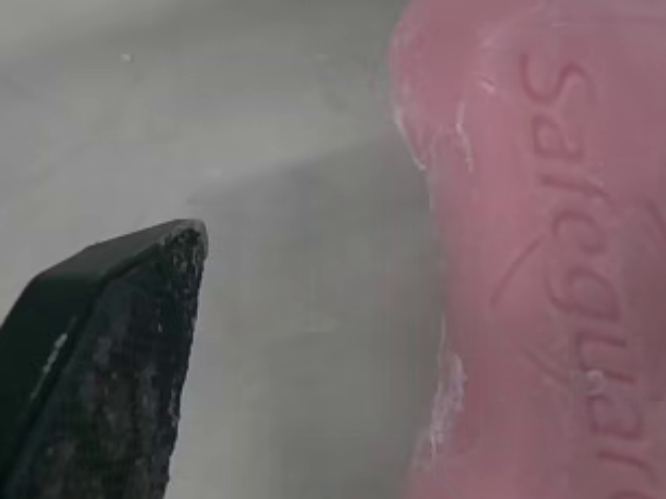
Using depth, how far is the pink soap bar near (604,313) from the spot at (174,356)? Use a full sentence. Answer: Going straight from the pink soap bar near (604,313) to the spot at (174,356) covers 4.5 centimeters.
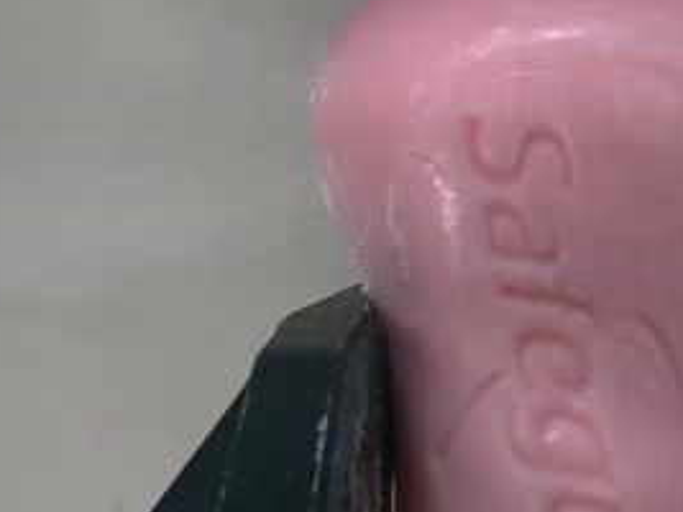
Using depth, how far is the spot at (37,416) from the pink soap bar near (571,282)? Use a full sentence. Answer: Going straight from the spot at (37,416) to the pink soap bar near (571,282) covers 8.8 centimeters.
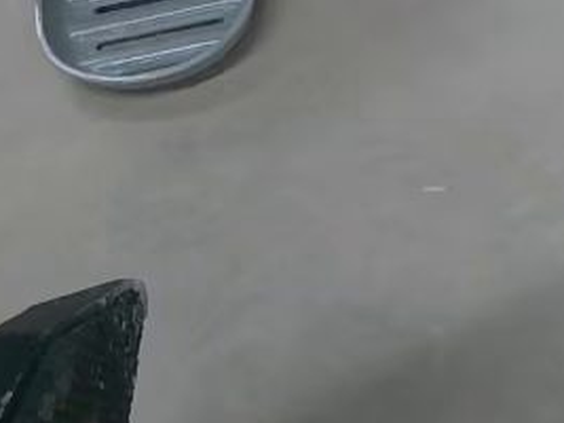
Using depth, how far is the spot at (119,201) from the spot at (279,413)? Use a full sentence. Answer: Going straight from the spot at (119,201) to the spot at (279,413) covers 6.1 centimeters.
